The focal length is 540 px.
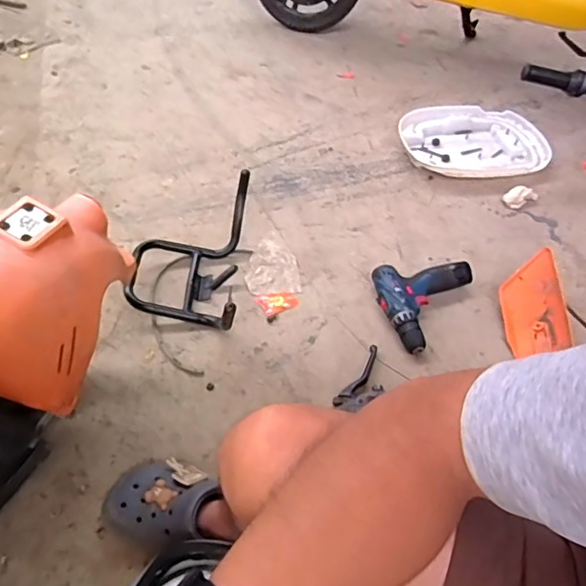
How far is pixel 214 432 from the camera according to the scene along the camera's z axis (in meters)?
0.811

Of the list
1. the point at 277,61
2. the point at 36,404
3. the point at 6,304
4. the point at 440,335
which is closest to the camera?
the point at 6,304

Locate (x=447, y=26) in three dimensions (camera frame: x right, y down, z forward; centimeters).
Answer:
(48.9, -84.7, 170.2)

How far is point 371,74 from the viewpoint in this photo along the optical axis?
1.510 m

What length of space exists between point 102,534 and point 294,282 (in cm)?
51.6

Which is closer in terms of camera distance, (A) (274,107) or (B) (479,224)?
(B) (479,224)

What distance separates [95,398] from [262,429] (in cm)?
57.1

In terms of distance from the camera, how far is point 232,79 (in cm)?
146.9

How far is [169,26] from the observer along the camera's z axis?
1.654 metres

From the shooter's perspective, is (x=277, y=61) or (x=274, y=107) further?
(x=277, y=61)

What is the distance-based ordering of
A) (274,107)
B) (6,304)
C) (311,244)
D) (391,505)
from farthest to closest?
(274,107) → (311,244) → (6,304) → (391,505)

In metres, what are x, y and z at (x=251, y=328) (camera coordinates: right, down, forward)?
(-0.072, 0.062, 0.933)

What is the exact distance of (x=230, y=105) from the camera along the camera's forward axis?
1397mm

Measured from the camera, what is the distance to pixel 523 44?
1655mm

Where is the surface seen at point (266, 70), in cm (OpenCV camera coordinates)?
(-7.5, -62.5, 150.9)

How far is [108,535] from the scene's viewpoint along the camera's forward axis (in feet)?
2.310

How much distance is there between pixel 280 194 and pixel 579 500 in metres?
0.995

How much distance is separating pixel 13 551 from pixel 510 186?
3.797 ft

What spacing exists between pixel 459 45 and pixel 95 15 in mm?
1149

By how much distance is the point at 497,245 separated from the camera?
1095 mm

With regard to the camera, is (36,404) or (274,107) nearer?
(36,404)

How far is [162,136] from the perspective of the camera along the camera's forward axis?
128.7 cm

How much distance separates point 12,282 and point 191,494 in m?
0.334
